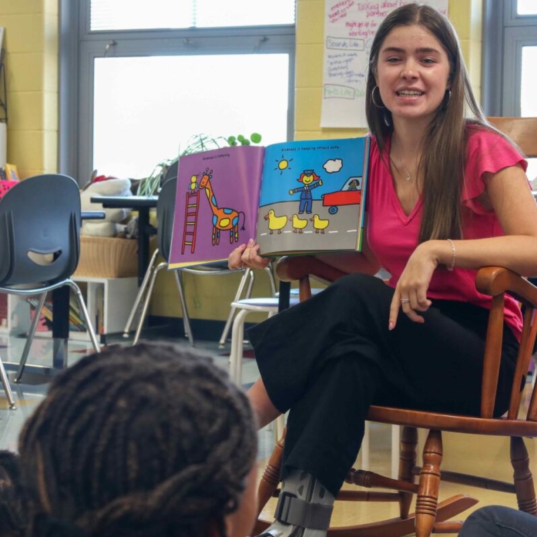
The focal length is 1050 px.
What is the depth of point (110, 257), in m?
5.352
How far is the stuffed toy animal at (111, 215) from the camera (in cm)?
550.4
